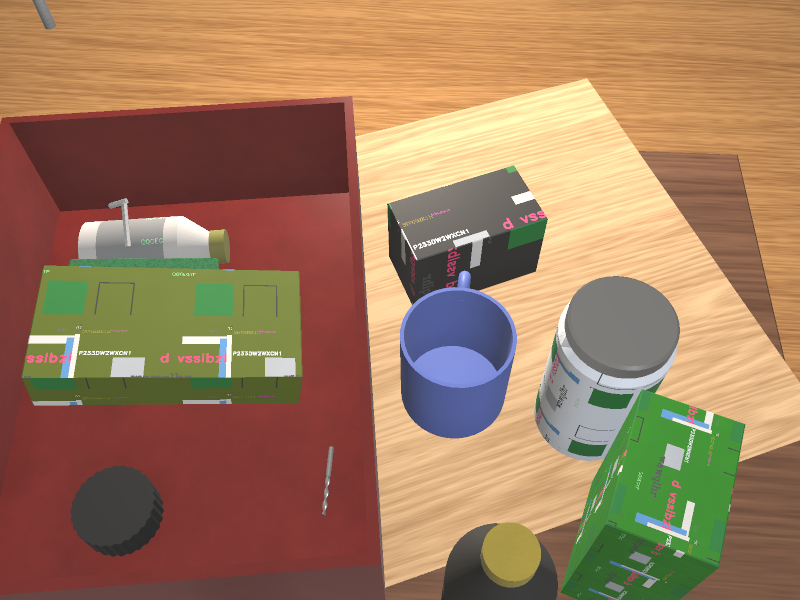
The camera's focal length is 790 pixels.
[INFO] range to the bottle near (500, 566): 399 millimetres.
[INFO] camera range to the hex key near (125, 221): 671 millimetres.
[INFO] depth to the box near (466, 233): 651 millimetres.
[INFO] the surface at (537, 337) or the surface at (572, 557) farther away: The surface at (537, 337).
